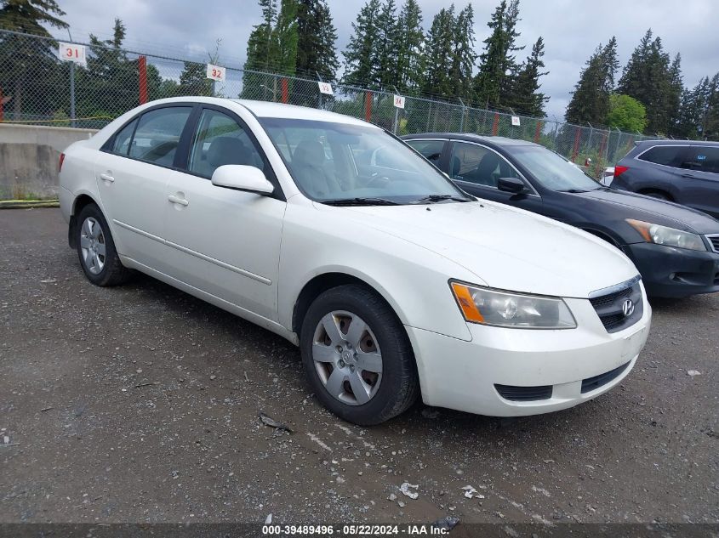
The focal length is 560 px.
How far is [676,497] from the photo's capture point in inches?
100

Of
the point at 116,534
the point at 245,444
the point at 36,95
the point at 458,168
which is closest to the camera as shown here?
the point at 116,534

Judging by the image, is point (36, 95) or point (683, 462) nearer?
point (683, 462)

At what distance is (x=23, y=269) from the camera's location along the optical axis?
514 centimetres

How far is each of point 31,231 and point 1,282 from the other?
86.1 inches

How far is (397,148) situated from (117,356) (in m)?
2.43

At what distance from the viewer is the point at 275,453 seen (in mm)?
2641

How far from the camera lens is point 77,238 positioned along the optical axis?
16.2 feet

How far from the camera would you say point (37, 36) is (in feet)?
29.2

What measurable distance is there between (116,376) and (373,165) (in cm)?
208

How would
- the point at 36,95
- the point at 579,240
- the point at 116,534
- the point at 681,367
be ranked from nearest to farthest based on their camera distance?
the point at 116,534
the point at 579,240
the point at 681,367
the point at 36,95

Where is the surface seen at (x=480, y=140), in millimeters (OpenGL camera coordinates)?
(1350, 1436, -6289)

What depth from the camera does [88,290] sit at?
4680 millimetres

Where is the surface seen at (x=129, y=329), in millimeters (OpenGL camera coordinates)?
(-1615, -425, -3955)

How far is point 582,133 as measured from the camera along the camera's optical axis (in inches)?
840

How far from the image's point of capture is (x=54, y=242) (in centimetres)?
622

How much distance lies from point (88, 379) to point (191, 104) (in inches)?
80.8

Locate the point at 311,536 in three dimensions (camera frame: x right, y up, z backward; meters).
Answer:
(-0.18, -1.03, -2.16)

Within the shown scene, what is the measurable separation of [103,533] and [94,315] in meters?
2.38

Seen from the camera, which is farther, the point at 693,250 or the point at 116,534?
the point at 693,250

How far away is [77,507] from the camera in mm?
2199

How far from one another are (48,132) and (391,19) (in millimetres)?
59385

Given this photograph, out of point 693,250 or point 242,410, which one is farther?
point 693,250
